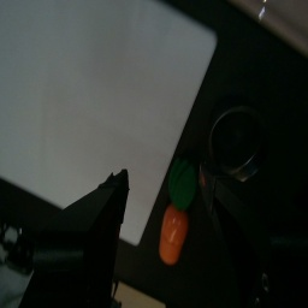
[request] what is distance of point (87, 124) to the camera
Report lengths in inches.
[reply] around 11.0 inches
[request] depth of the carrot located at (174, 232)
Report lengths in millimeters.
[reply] around 276 millimeters
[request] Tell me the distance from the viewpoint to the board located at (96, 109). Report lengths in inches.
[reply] around 10.5 inches
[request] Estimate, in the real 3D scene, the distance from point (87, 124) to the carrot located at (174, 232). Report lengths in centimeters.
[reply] around 17.6 centimeters
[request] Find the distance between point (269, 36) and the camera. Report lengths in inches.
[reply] around 7.6 inches
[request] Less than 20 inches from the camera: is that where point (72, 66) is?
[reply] yes
